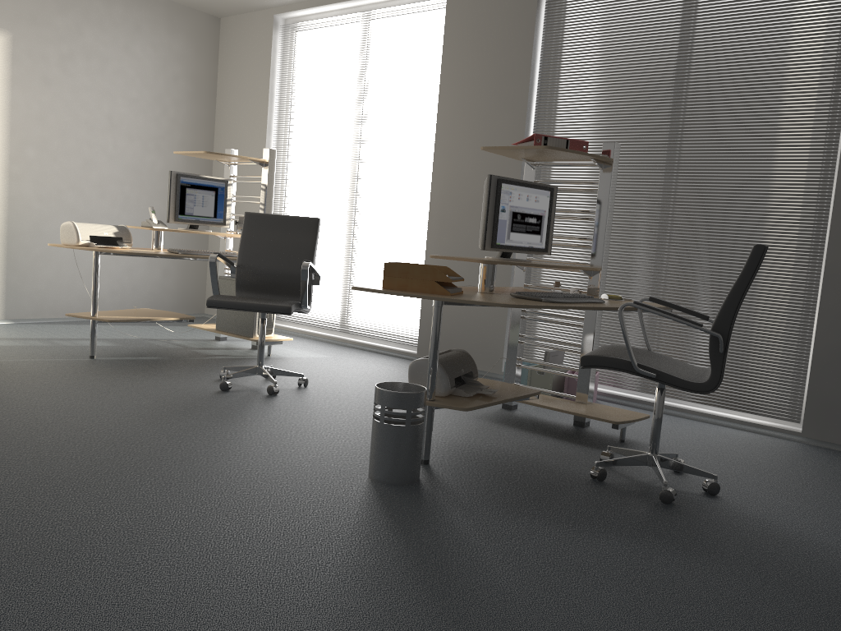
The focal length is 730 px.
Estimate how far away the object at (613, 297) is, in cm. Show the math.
Opposite edges: (599, 296), (623, 297)
Physical span ≈ 12.3 cm
Apparent span = √((623 − 599)² + (297 − 296)²) = 24 px
Depth = focal length × physical span ÷ apparent span = 730 × 12.3 ÷ 24 = 374.1 cm
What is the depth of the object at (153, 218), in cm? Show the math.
Opposite edges: (141, 225), (167, 225)
Physical span ≈ 18.6 cm
Apparent span = 167 − 141 = 26 px
Depth = focal length × physical span ÷ apparent span = 730 × 18.6 ÷ 26 = 522.2 cm
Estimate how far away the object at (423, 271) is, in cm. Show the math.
Opposite edges: (383, 271), (461, 276)
Physical span ≈ 34.5 cm
Apparent span = √((461 − 383)² + (276 − 271)²) = 78 px
Depth = focal length × physical span ÷ apparent span = 730 × 34.5 ÷ 78 = 322.9 cm
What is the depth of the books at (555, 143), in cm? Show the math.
Opposite edges: (513, 143), (587, 151)
Physical span ≈ 39.9 cm
Apparent span = √((587 − 513)² + (151 − 143)²) = 74 px
Depth = focal length × physical span ÷ apparent span = 730 × 39.9 ÷ 74 = 393.6 cm
